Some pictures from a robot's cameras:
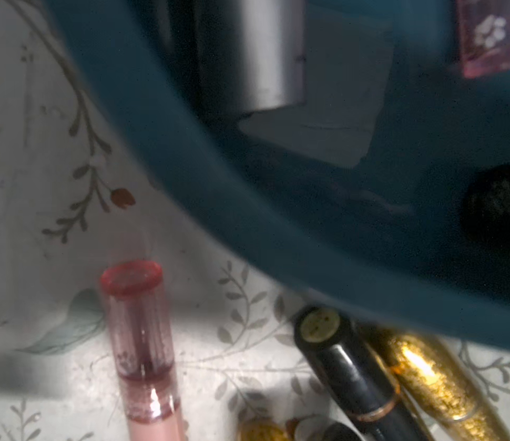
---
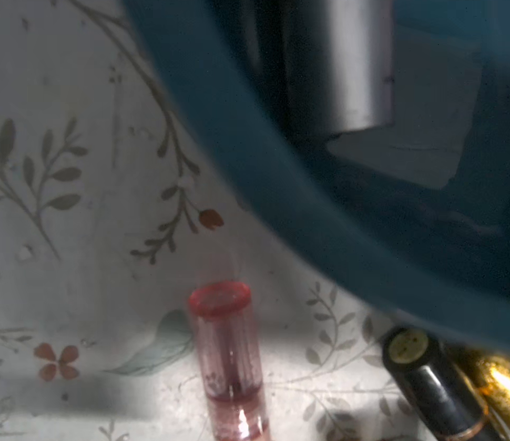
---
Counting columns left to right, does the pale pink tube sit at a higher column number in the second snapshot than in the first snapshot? Yes.
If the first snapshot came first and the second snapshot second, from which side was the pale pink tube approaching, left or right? Left.
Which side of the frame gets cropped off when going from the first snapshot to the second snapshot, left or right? Right.
